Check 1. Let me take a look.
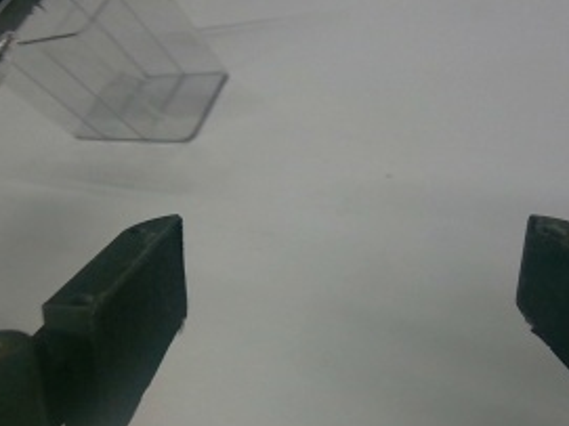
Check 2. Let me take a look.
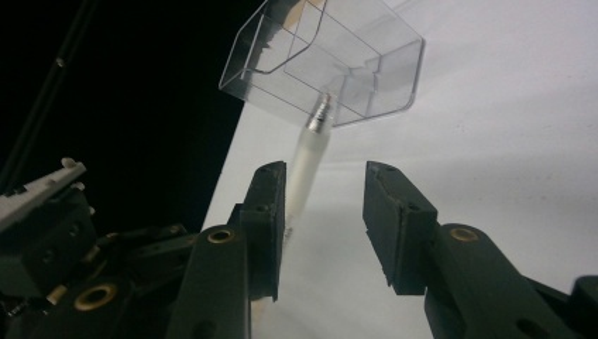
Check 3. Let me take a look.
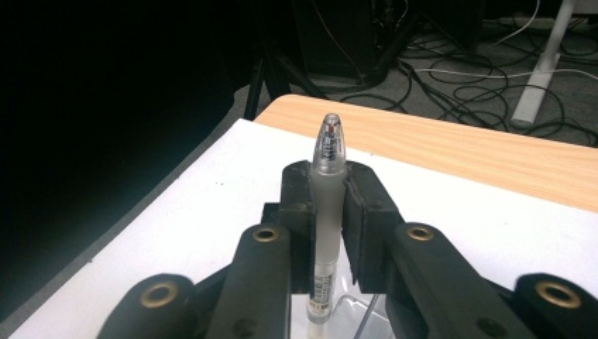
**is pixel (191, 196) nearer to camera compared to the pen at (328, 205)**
no

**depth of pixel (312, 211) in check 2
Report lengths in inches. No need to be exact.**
Pixel (312, 211) in check 2 sits about 11 inches away.

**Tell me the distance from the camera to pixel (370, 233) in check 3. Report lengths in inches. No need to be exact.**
3 inches.

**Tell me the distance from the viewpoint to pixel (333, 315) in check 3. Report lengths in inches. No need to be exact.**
The depth is 9 inches.

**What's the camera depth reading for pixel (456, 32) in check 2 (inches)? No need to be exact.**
Approximately 8 inches.

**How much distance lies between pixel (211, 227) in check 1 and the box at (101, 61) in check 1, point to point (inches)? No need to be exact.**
The distance is about 4 inches.

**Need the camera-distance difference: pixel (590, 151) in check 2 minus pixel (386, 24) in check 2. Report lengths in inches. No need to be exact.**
Roughly -3 inches.

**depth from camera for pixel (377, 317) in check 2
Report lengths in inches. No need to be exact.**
7 inches or so.

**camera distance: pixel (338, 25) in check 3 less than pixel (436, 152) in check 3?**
no

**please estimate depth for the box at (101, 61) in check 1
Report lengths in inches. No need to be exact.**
About 9 inches from the camera.

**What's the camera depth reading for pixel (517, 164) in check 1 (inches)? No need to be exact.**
I'd say 7 inches.

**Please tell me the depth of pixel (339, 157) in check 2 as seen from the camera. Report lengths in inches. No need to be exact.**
10 inches from the camera.

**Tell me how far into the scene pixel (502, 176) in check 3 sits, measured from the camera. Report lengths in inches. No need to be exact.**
Roughly 12 inches from the viewpoint.

